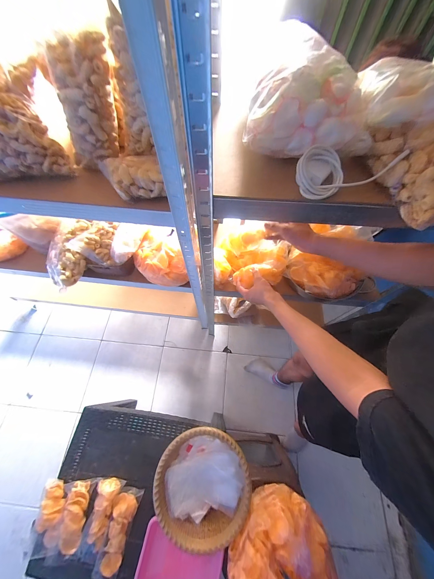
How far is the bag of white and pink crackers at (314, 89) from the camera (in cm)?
35.8
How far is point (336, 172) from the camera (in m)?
0.325
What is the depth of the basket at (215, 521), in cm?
63.4
